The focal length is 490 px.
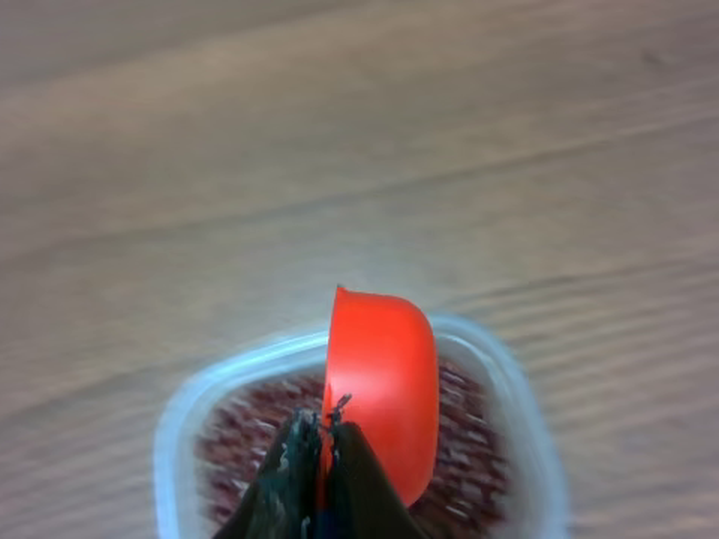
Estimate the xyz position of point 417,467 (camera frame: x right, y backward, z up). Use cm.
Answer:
(1.3, -11.4, -4.6)

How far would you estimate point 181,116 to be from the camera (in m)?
0.351

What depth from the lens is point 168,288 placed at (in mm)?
303

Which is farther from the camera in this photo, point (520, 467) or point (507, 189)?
point (507, 189)

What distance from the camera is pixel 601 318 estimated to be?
28.4 cm

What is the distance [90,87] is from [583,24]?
0.374 metres

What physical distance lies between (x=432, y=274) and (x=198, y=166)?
17.7 cm

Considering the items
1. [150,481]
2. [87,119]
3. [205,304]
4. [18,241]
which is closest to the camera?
[150,481]

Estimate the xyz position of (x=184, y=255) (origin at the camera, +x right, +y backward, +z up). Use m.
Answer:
(-0.114, -0.311, 0.009)

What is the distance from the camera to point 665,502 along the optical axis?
25.0 centimetres

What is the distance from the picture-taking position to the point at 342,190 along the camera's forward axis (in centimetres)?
32.1

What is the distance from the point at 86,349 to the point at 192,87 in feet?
0.668

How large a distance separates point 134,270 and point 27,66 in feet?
0.701

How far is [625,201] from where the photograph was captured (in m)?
0.309

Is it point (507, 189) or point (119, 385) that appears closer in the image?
point (119, 385)

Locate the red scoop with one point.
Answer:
(381, 393)

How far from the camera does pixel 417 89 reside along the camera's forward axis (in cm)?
34.7

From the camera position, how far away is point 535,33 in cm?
36.0
